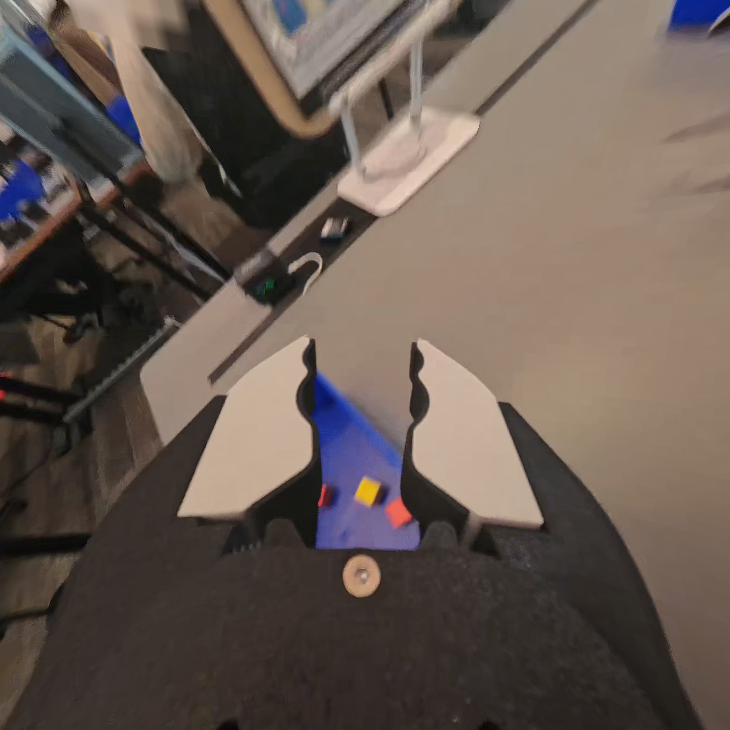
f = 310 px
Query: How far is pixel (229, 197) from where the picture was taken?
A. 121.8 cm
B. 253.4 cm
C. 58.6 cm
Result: A
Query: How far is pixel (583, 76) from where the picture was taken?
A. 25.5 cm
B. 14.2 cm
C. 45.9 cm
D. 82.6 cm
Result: C
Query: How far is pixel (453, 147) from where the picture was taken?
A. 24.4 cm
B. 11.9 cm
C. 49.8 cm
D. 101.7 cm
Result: C
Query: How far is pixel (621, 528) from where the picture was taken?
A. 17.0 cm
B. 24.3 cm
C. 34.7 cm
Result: B
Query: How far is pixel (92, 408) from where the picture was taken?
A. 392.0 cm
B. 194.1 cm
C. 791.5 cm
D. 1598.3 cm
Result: B
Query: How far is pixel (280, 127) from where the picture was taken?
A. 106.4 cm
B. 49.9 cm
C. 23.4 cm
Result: A
